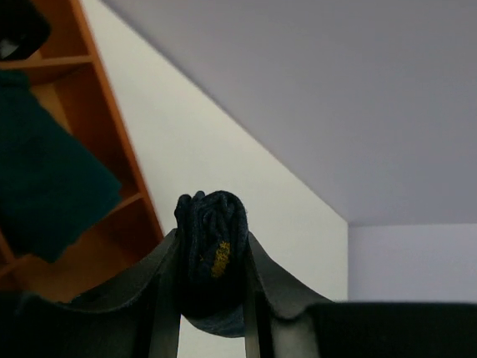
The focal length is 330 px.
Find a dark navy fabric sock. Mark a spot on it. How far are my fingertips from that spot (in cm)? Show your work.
Where the fingertips would meet: at (214, 237), depth ≈ 14.9 cm
Dark navy fabric sock: at (213, 220), depth ≈ 13.1 cm
Ahead = object depth - fingertip depth = 13.1 - 14.9 = -1.8 cm
Right of the fingertips ≈ 0.0 cm
Down from the fingertips ≈ -0.9 cm
Straight-line distance = √(ahead² + right² + down²) = √((-1.8)² + 0.0² + (-0.9)²) = 2.0 cm
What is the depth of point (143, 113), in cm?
26.8
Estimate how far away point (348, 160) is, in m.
0.468
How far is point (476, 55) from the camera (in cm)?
24.9
